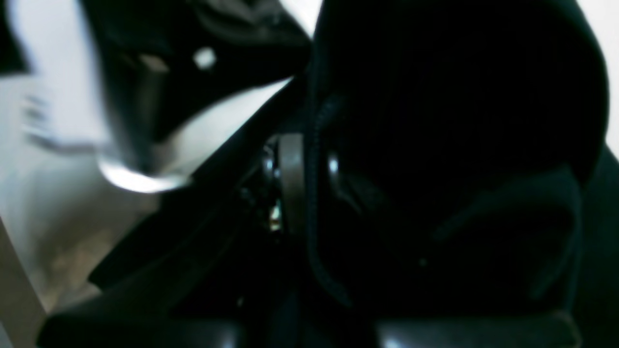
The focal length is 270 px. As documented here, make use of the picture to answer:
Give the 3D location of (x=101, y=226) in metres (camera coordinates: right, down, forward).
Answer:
(-0.142, 0.035, 0.178)

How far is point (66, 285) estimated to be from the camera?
0.576 feet

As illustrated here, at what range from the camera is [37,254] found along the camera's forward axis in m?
0.18

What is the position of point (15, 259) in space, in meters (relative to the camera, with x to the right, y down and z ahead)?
(-0.202, 0.058, 0.177)

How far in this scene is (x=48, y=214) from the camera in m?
0.18

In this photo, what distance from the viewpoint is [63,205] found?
0.587 ft

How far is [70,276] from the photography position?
0.18 metres

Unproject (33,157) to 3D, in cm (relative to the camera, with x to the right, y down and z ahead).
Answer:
(-19.3, -1.2, 18.1)

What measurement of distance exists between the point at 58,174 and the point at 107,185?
0.04 meters

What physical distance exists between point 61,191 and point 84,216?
25mm

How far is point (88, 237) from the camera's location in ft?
0.58

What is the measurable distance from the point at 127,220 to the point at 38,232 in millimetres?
62

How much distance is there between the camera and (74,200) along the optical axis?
179 mm

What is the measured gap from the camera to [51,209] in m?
0.18

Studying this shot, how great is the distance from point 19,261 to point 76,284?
1.72 inches

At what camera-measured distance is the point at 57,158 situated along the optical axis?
0.594 feet

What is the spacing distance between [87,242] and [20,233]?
48 mm
